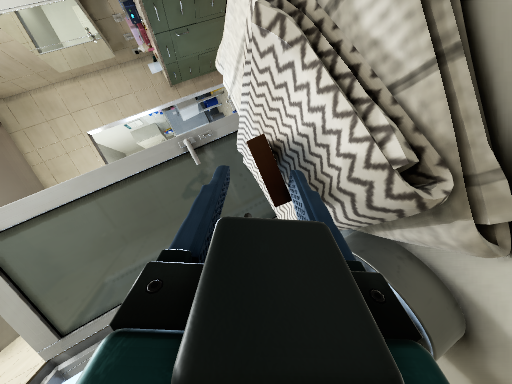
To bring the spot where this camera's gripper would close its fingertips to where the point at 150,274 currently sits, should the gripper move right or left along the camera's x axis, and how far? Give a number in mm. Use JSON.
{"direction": "left", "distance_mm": 36}

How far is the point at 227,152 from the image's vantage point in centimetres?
99.5

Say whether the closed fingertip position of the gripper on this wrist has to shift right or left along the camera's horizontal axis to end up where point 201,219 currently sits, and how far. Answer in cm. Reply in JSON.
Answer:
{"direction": "left", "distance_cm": 3.2}

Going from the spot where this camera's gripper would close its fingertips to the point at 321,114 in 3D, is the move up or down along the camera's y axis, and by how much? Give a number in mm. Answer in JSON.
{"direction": "up", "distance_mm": 42}

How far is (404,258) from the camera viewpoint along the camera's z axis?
0.648ft

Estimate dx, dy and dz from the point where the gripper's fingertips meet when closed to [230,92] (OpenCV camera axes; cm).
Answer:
(-5.3, -18.1, 19.5)

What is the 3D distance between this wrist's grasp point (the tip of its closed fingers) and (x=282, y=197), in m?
0.029

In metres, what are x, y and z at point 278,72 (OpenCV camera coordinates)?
(0.019, -0.098, 0.152)

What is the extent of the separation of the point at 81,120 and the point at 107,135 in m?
2.117

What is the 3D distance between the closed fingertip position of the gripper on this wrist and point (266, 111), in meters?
0.081

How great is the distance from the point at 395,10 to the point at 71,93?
3.472 meters

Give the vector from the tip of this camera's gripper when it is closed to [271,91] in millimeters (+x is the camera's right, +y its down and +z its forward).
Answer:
(11, -80, 5)

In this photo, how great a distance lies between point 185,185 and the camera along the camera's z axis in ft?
3.125

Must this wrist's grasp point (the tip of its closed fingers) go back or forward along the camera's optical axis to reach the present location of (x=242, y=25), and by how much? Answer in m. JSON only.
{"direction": "forward", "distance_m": 0.054}

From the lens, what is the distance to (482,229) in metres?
0.127

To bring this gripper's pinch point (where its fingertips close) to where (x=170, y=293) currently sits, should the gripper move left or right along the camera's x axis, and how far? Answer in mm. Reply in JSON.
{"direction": "left", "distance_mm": 28}

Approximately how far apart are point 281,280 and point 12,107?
3751 millimetres

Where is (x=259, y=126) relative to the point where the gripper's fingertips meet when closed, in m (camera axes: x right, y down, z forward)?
(0.001, -0.069, 0.067)

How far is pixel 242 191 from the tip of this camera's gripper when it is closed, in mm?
878

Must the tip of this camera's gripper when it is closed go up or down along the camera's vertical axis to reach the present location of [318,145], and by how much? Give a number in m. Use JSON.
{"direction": "up", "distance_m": 0.024}
